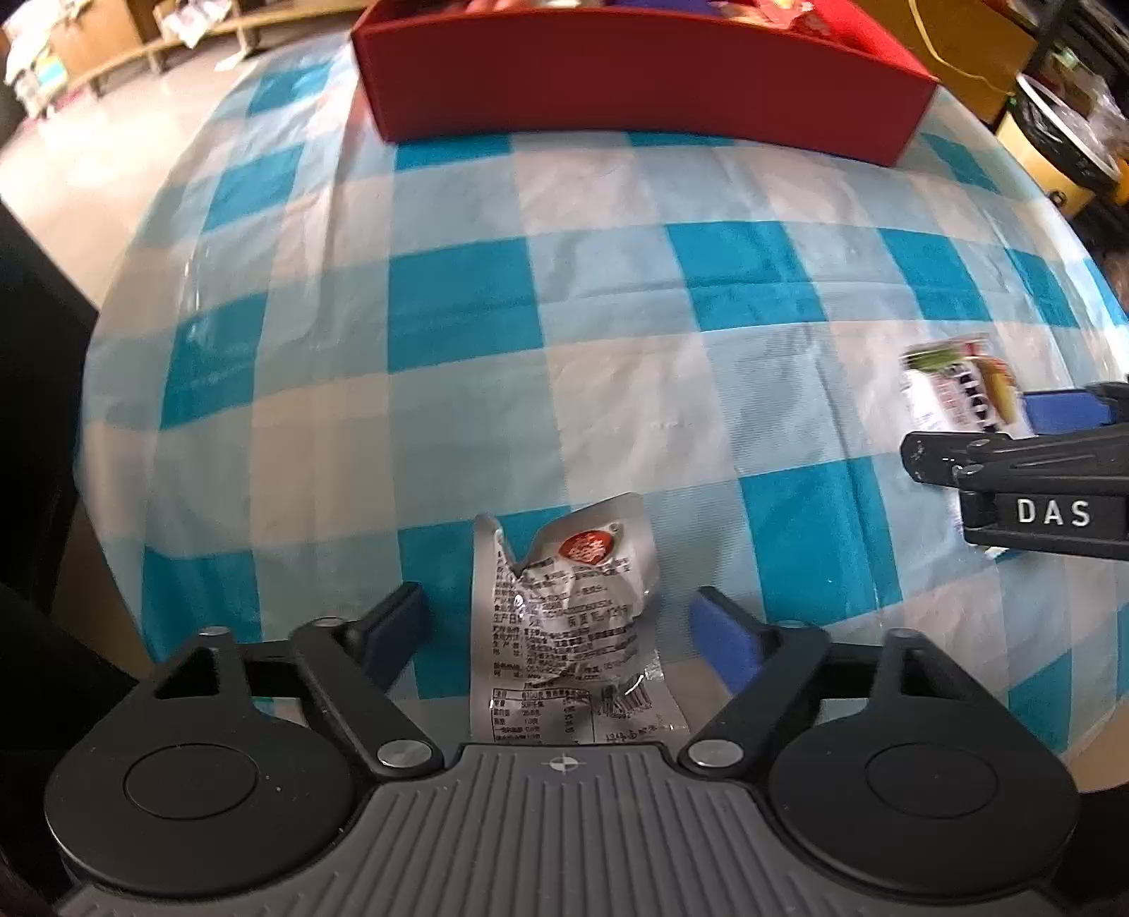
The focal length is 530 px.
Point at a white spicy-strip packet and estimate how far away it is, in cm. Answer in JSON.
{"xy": [566, 666], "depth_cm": 13.8}
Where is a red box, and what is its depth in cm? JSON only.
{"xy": [590, 68], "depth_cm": 18.1}
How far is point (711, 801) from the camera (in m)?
0.052
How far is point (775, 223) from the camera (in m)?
0.199
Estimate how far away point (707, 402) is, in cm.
17.4
